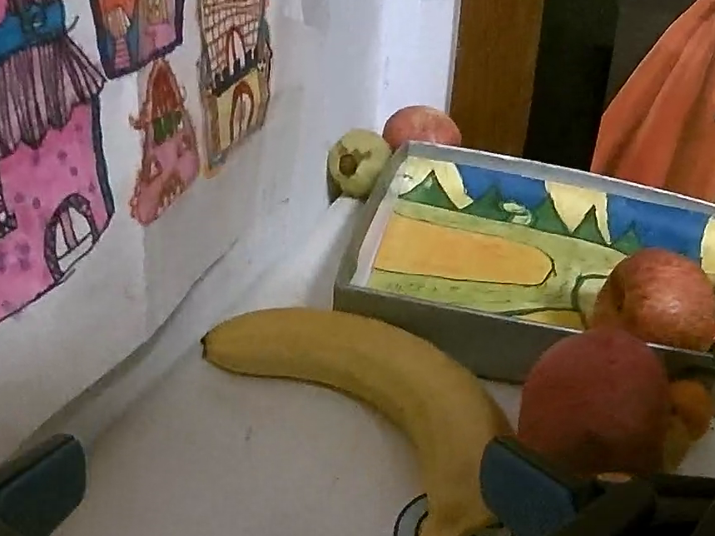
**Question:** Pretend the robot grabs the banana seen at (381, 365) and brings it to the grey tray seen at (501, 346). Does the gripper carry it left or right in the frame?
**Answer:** right

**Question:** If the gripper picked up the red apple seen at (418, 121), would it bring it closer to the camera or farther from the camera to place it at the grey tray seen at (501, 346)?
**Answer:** closer

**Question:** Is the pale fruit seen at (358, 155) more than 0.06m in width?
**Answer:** no

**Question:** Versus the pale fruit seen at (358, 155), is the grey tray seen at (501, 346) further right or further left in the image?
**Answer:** right

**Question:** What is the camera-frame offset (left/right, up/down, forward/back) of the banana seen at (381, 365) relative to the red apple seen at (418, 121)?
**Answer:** 0.073m to the left, 0.174m down and 0.246m back

